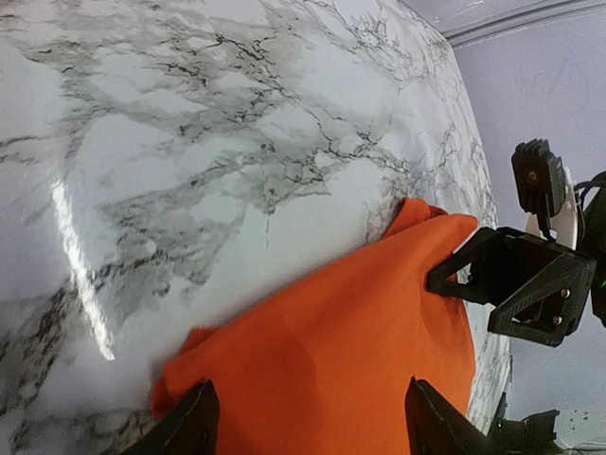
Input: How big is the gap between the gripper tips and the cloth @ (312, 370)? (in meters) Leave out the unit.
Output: 0.037
